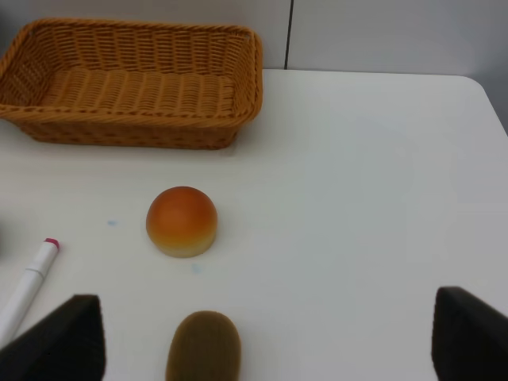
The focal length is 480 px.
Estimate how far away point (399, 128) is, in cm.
58.8
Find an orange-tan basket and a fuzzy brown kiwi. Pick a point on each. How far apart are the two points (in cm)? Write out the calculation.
Orange-tan basket: at (99, 82), depth ≈ 62.0 cm
Fuzzy brown kiwi: at (205, 351), depth ≈ 34.6 cm
Offset in the image plane ≈ 30.0 cm
Depth offset = 62.0 − 34.6 = 27.4 cm
Distance = √(offset in the image plane² + depth offset²) = √(30.0² + 27.4²) = 40.6 cm
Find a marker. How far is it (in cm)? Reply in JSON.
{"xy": [13, 313], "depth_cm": 39.6}
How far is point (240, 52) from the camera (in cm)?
60.9
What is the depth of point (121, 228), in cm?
47.0
